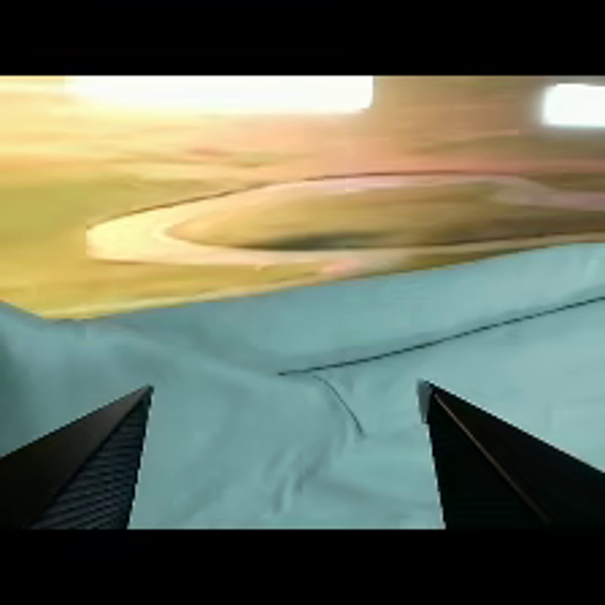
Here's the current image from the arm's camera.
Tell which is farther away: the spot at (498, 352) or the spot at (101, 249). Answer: The spot at (498, 352)
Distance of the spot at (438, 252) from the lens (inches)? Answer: 14.1 in
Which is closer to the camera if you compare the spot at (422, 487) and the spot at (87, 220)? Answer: The spot at (87, 220)
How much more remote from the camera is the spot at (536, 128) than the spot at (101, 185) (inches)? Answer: 3.5 in
